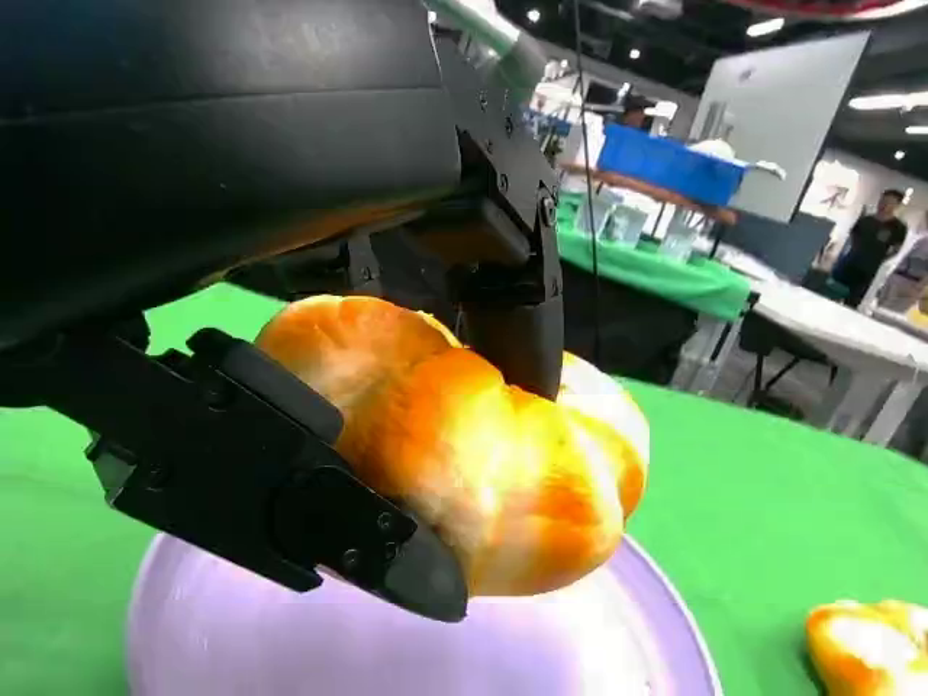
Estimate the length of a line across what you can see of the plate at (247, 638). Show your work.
Real size ≈ 19.2 cm
Edges: (128, 616), (688, 616)
Apparent size = 688 − 128 = 560 px
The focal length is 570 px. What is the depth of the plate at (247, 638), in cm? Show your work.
Distance = focal length × real size / apparent size = 570 × 19.2 / 560 = 19.5 cm
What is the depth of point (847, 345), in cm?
98.5
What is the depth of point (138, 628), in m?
0.153
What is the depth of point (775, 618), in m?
0.275
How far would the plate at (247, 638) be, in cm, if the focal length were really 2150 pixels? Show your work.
Distance = focal length × real size / apparent size = 2150 × 19.2 / 560 = 73.7 cm
